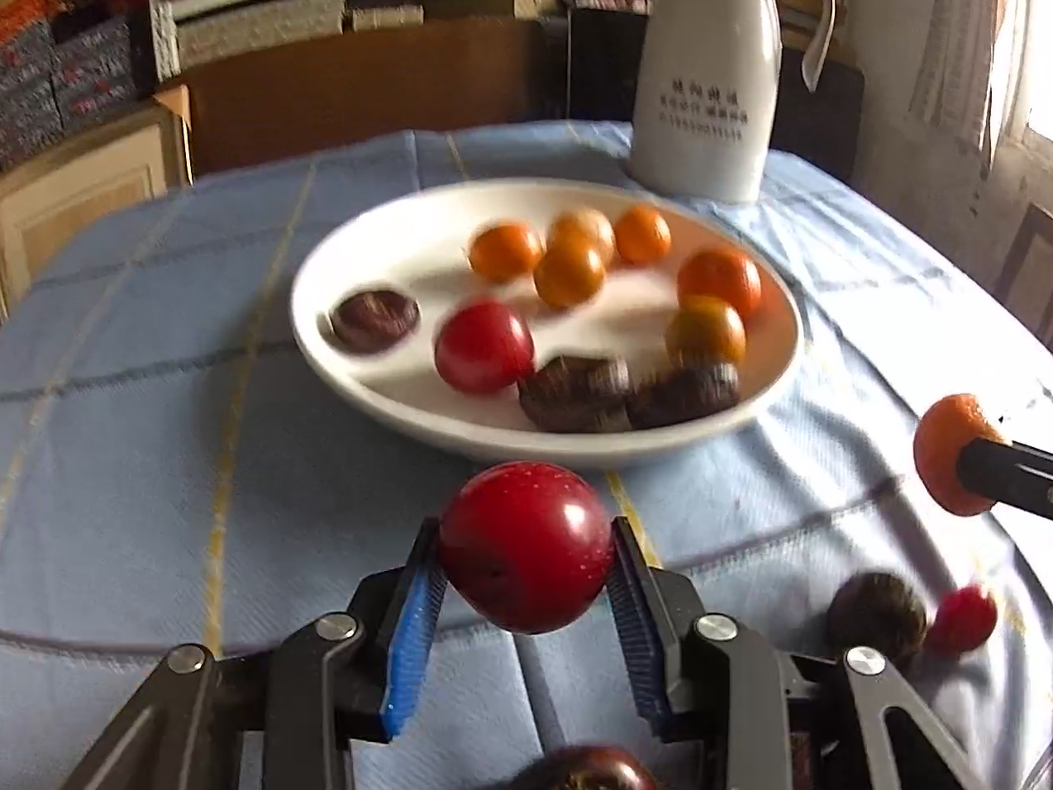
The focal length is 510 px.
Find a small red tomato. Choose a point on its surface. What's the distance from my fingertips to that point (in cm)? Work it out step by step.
Where the fingertips would meet: at (523, 539), depth ≈ 13.1 cm
Small red tomato: at (483, 345), depth ≈ 19.2 cm
Forward = object depth − fingertip depth = 19.2 − 13.1 = 6.1 cm
Right of the fingertips ≈ -1.5 cm
Down from the fingertips ≈ -5.8 cm
Total distance = √(forward² + right² + down²) = √(6.1² + (-1.5)² + (-5.8)²) = 8.5 cm
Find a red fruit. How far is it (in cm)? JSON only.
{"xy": [524, 535], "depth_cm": 9.6}
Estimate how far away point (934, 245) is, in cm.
108.5
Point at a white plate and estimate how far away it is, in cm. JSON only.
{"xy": [409, 245], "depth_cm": 30.1}
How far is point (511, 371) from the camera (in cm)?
19.6
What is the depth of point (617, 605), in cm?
10.1
